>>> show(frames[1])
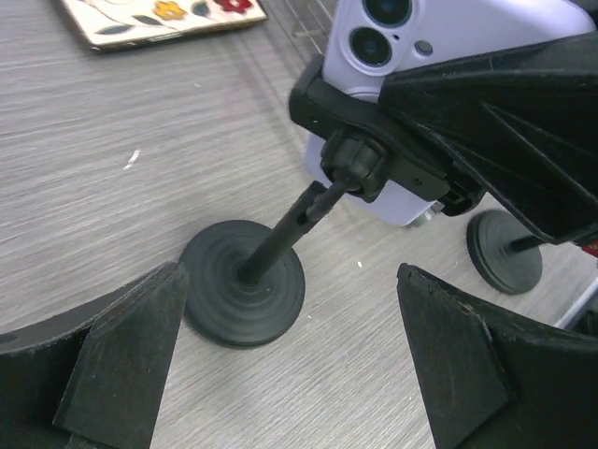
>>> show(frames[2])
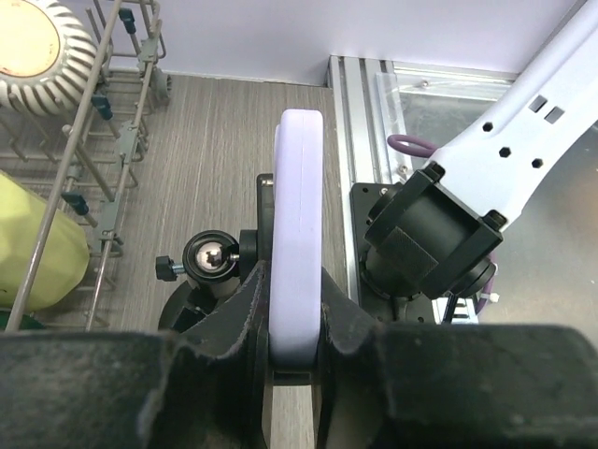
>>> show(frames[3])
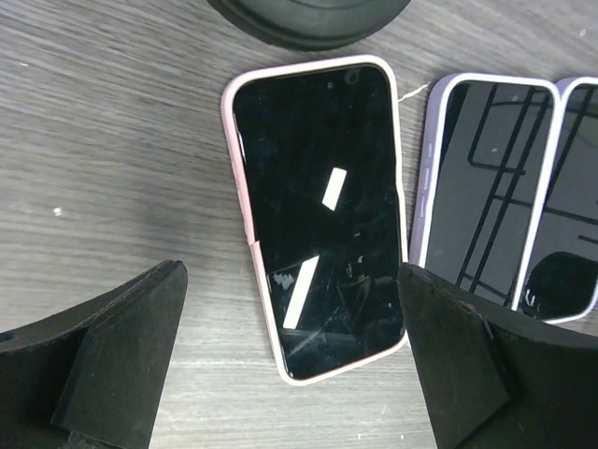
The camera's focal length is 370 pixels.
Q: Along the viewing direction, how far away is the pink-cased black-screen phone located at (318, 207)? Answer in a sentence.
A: The pink-cased black-screen phone located at (318, 207) sits about 0.165 m away.
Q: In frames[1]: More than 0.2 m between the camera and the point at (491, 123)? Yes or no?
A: no
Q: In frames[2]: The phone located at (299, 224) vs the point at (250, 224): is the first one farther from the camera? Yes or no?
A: no
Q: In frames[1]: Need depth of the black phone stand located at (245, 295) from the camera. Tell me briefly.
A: About 0.302 m from the camera.
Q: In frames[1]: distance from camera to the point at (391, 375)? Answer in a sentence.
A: The point at (391, 375) sits about 0.345 m away.
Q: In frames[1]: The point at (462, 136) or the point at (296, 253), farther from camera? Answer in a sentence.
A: The point at (296, 253) is further.
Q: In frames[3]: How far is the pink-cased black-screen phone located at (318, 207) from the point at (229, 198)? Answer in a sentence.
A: I get 0.039 m.
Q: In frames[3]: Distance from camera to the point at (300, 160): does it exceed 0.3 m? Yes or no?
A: no
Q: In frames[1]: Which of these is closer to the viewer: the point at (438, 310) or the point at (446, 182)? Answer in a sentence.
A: The point at (438, 310) is in front.
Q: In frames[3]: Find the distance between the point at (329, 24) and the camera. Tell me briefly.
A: Maybe 0.139 m.
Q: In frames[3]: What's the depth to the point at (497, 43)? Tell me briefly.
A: Looks like 0.180 m.
